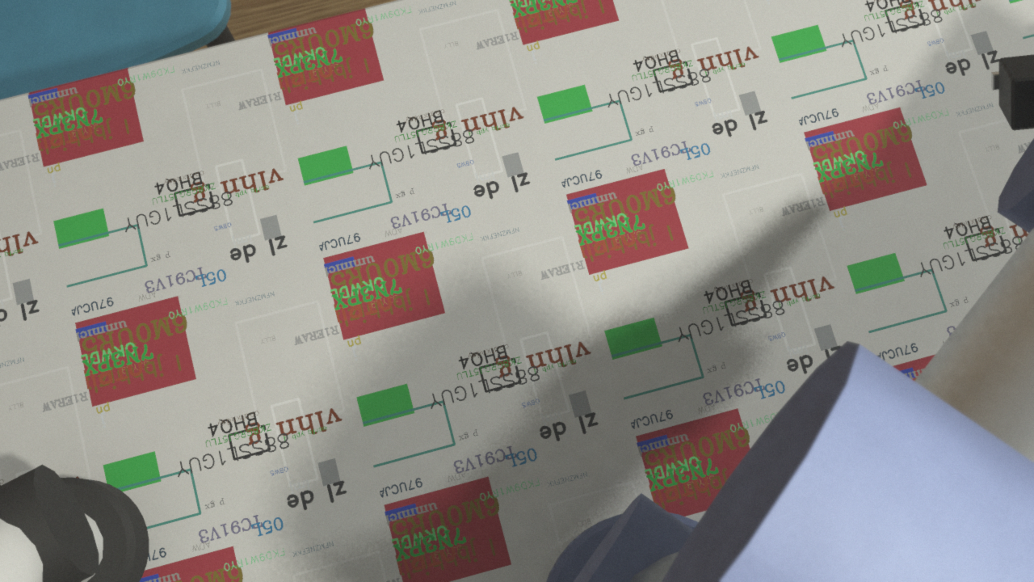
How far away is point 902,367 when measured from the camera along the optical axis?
771mm

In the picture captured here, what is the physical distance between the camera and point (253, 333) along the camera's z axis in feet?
2.540

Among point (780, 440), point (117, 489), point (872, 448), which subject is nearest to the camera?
point (872, 448)

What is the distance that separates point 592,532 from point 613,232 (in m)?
0.191

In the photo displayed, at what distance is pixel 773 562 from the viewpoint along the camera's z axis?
24.8cm

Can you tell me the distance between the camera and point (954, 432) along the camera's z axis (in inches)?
10.66

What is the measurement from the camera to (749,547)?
9.80 inches

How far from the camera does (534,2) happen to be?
0.818 meters

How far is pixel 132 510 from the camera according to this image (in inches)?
28.88

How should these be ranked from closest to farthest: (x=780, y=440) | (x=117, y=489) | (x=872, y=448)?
(x=872, y=448), (x=780, y=440), (x=117, y=489)

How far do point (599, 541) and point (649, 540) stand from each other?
0.134 metres

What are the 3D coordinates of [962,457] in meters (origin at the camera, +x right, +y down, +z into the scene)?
(0.095, 0.036, 0.263)

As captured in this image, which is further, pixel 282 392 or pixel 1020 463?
pixel 282 392

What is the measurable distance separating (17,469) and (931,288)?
57.9 cm

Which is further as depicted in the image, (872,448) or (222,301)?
(222,301)

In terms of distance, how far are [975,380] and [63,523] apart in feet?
1.565

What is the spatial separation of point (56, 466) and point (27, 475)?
5.33 inches

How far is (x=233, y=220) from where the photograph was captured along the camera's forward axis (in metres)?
0.789

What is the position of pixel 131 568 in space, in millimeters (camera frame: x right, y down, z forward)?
(-223, 161, 715)

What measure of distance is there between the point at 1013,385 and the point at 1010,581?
0.257 feet

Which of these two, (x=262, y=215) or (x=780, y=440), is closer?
(x=780, y=440)

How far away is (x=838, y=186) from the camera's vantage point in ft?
2.605

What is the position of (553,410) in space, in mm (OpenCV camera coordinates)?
(23, 74, 765)
